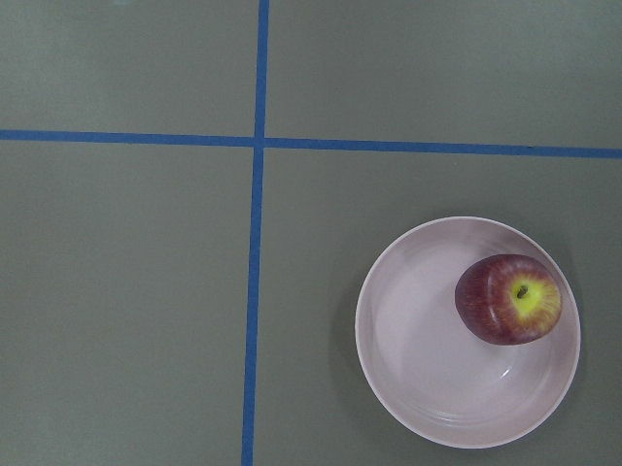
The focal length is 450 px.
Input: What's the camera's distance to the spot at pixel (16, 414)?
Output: The spot at pixel (16, 414) sits about 40.3 cm away.
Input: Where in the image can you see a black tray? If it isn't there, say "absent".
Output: absent
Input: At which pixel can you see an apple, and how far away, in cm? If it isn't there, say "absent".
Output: (507, 299), 35.4 cm
